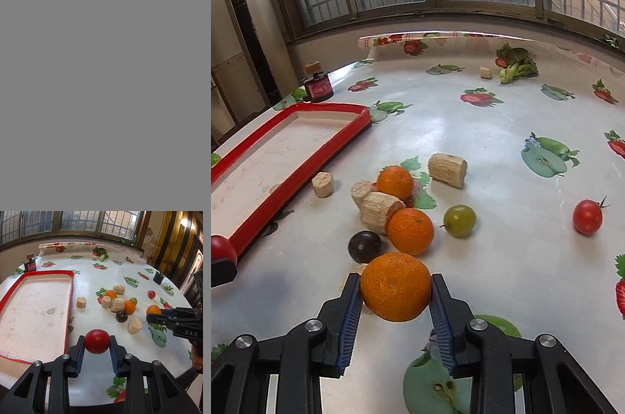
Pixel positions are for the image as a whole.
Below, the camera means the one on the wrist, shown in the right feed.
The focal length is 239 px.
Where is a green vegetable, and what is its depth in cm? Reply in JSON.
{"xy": [517, 65], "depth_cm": 39.8}
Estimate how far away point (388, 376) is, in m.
0.14
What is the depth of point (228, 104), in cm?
150.7
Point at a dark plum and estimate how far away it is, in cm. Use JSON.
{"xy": [363, 246], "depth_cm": 18.0}
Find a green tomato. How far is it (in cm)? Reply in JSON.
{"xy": [459, 220], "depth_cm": 18.3}
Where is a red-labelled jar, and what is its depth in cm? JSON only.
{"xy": [319, 88], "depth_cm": 43.7}
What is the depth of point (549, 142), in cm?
25.7
